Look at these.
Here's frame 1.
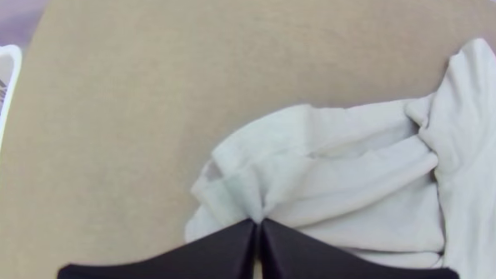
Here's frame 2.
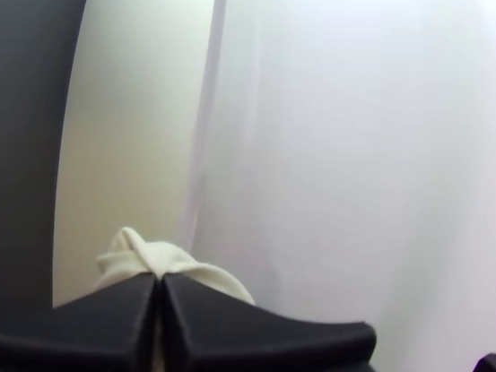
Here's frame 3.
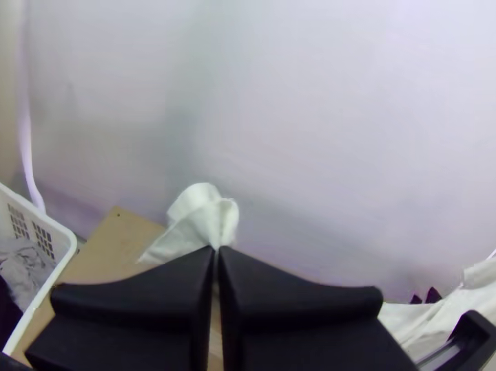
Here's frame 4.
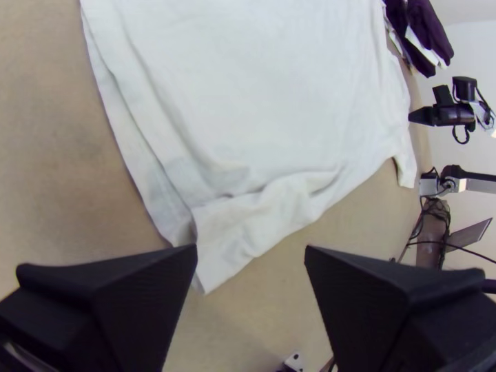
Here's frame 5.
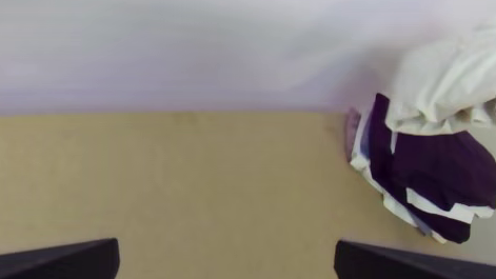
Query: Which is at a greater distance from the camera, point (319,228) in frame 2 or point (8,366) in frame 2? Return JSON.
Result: {"estimate": "point (319,228) in frame 2"}
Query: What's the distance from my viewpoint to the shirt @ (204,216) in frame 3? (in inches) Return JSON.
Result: {"estimate_in": 4.7}
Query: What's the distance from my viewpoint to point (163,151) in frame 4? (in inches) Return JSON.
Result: {"estimate_in": 6.1}
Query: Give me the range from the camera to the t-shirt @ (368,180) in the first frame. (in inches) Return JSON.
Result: {"estimate_in": 8.0}
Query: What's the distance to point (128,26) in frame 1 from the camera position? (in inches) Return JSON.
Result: {"estimate_in": 10.8}
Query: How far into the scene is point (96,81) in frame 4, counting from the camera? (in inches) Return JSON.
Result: {"estimate_in": 4.8}
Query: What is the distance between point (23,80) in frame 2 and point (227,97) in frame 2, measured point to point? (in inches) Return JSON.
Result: {"estimate_in": 25.7}
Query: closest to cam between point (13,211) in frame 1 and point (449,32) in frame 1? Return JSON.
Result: {"estimate": "point (13,211) in frame 1"}
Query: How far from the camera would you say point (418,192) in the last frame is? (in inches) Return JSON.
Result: {"estimate_in": 24.4}
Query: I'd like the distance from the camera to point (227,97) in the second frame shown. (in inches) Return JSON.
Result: {"estimate_in": 25.6}
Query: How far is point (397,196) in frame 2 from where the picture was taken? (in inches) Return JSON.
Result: {"estimate_in": 20.8}
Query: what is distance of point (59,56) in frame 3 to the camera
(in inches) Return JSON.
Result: {"estimate_in": 14.9}
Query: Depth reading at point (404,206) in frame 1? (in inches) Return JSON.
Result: {"estimate_in": 8.2}
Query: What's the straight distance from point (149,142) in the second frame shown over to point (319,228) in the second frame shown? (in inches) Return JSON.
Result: {"estimate_in": 18.0}
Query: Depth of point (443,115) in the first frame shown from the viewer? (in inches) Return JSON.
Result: {"estimate_in": 8.6}
